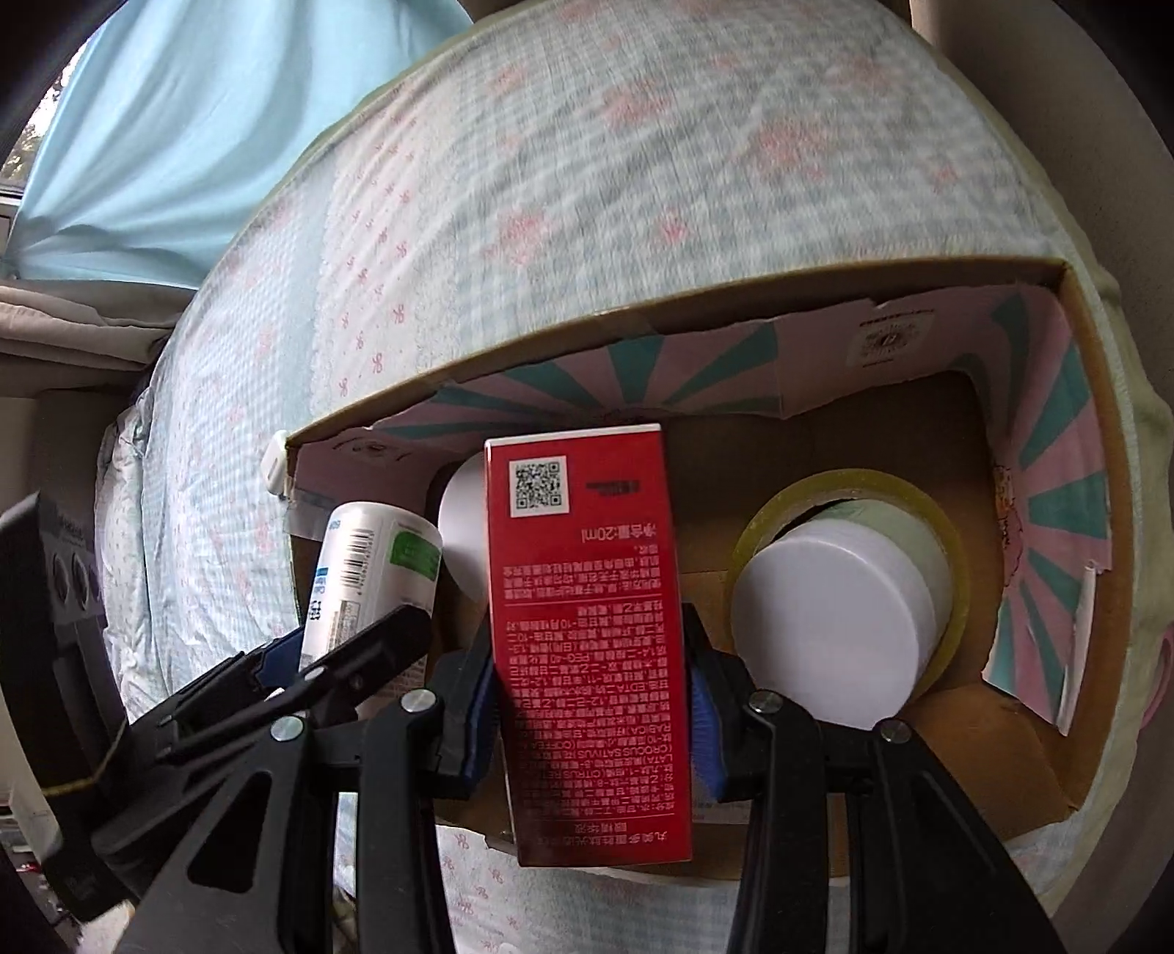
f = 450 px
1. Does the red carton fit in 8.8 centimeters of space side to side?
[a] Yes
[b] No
[a]
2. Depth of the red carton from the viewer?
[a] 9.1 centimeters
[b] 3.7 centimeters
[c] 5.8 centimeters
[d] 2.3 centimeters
[a]
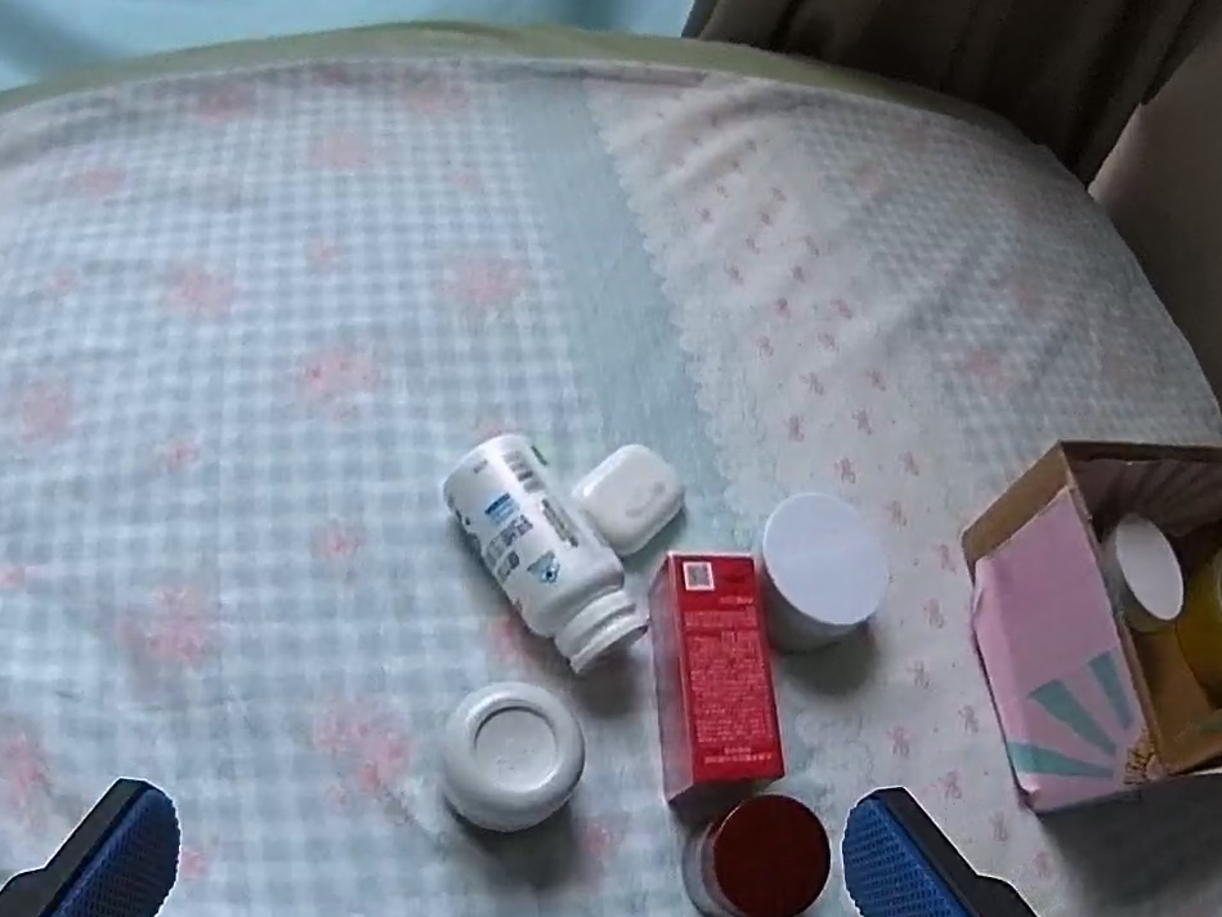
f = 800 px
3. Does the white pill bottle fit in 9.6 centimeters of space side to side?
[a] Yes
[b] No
[a]
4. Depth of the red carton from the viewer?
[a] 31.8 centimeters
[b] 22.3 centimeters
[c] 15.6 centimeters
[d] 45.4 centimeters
[a]
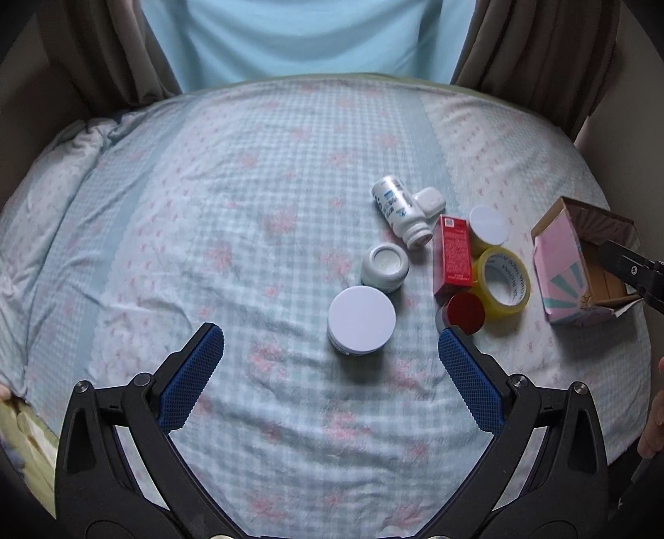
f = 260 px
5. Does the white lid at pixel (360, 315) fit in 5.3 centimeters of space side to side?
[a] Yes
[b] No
[b]
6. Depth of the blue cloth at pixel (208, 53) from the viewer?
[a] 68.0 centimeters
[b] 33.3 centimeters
[a]
